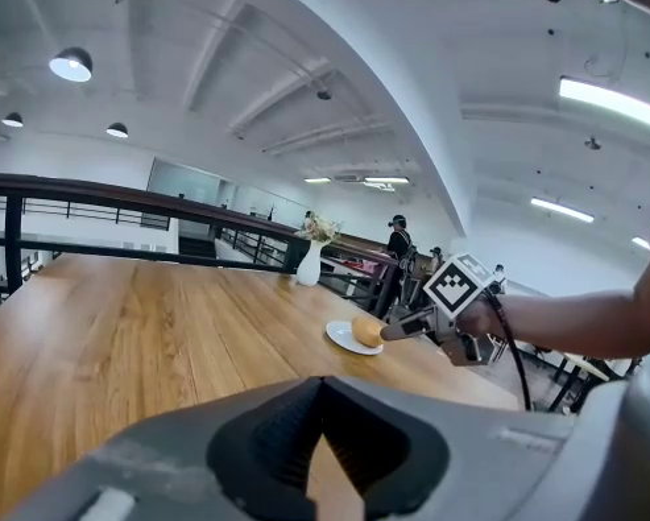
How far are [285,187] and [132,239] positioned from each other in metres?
4.656

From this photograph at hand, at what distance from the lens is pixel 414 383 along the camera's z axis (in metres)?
0.363

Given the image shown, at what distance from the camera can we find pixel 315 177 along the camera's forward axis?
246.66 inches

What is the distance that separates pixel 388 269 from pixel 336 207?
14.773 feet

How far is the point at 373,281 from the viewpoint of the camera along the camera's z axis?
7.010 ft

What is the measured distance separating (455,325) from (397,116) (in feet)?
5.934

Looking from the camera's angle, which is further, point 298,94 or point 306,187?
point 306,187

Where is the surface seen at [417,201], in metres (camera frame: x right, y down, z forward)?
(2.469, -1.605, 5.038)

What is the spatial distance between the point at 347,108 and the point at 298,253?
375.2 centimetres

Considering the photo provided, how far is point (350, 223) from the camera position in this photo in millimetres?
5985

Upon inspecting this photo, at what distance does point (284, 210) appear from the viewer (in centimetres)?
625.0

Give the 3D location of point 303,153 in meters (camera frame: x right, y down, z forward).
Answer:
(-0.609, -3.242, 5.656)

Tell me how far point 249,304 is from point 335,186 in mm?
6360

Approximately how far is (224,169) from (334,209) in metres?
3.594

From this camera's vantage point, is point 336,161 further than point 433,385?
Yes

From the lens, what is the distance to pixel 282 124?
14.742 ft

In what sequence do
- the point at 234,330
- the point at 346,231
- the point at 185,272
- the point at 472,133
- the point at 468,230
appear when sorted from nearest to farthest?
the point at 234,330, the point at 185,272, the point at 472,133, the point at 468,230, the point at 346,231

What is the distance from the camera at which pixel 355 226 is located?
5887 millimetres

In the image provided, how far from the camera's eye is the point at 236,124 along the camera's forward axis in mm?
4591

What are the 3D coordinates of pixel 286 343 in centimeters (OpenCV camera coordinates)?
(-7.8, 17.2, 38.5)

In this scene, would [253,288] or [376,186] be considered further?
[376,186]

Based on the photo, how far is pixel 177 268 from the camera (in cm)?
56.8

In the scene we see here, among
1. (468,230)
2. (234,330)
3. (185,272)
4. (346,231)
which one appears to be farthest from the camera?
(346,231)
